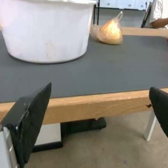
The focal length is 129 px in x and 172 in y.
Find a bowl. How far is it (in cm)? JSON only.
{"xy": [45, 27], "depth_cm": 22.7}
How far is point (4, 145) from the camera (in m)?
0.067
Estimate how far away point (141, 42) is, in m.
0.489
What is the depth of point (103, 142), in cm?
119.5
